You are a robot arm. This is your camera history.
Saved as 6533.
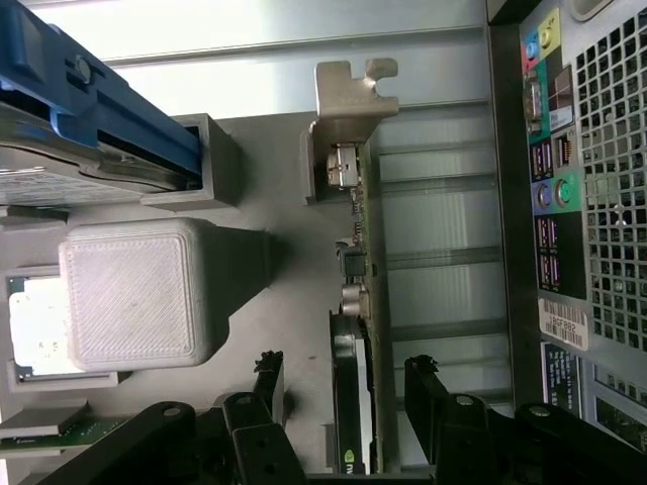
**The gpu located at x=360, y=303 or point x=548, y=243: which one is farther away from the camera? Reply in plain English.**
Point x=548, y=243 lies farther out.

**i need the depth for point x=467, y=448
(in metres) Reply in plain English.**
Around 0.082m.

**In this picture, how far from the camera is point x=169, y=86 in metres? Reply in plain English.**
Roughly 0.219m.

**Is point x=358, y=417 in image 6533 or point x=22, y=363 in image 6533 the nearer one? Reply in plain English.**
point x=358, y=417 in image 6533

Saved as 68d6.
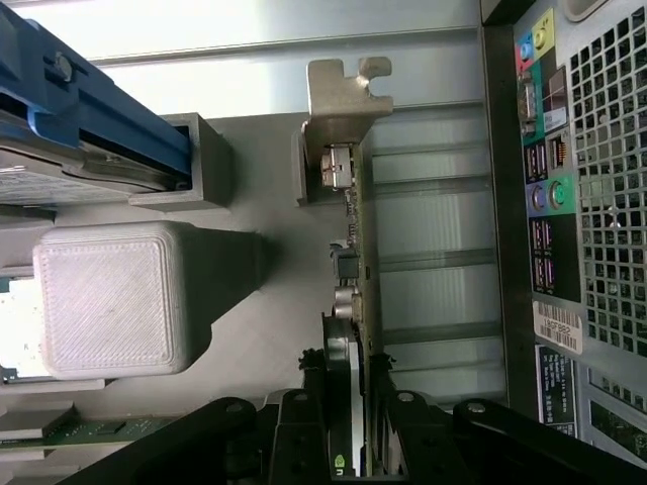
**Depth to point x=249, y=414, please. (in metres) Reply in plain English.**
Somewhere near 0.097m.

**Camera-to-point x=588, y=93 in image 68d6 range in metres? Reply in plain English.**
Point x=588, y=93 in image 68d6 sits about 0.147m away.

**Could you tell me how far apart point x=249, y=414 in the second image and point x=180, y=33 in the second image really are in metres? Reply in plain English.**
0.205m or so.

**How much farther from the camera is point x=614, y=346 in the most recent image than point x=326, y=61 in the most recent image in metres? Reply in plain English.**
My estimate is 0.055m.

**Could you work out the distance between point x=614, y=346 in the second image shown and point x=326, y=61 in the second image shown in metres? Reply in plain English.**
They're about 0.142m apart.

